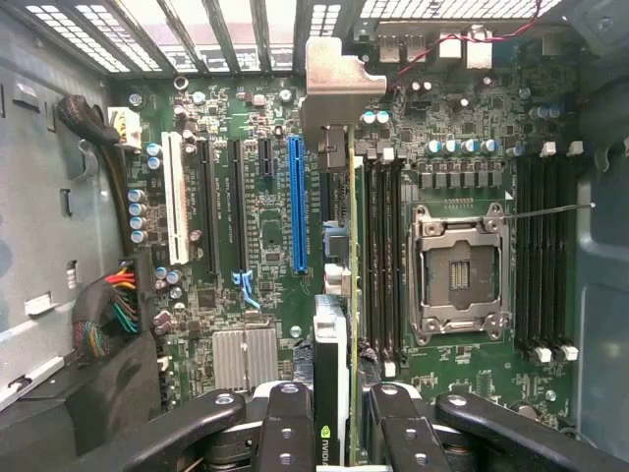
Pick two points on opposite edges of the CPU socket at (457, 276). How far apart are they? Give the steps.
Real size ≈ 8.2 cm
Endpoints: (456, 218), (459, 331)
Size in the image = √((459 - 456)² + (331 - 218)²) = 113 px
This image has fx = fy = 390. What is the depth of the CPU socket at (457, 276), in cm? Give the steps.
Depth = focal length × real size / size in the image = 390 × 8.2 / 113 = 28.3 cm
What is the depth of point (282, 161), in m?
0.267
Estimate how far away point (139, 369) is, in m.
0.221
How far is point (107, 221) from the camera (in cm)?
24.6
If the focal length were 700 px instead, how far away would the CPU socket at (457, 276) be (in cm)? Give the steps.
Depth = focal length × real size / size in the image = 700 × 8.2 / 113 = 50.8 cm
